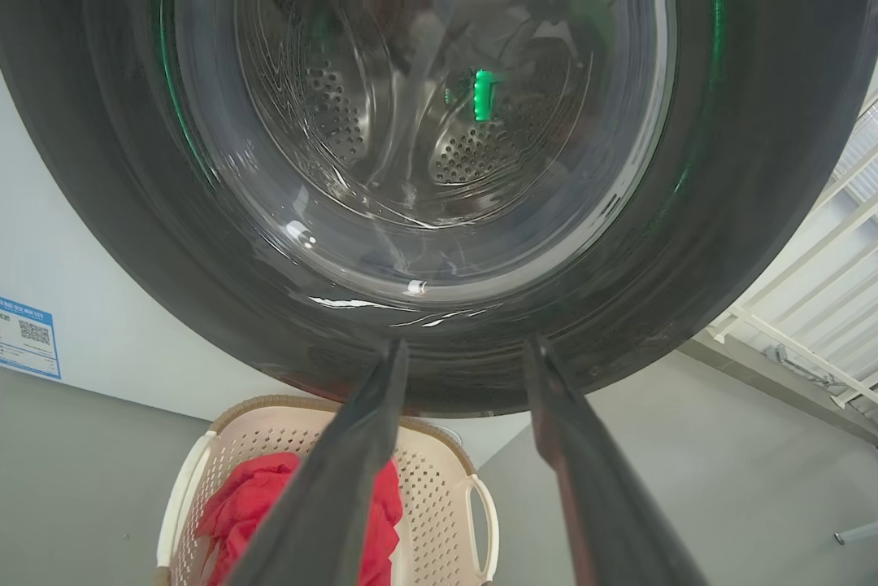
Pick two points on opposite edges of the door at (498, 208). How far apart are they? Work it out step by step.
Actual size: about 46.8 cm
Opposite edges: (74, 208), (809, 208)
Size in pixels = 809 - 74 = 735 px
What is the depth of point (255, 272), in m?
0.297
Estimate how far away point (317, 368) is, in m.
0.324
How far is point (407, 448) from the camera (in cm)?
46.4
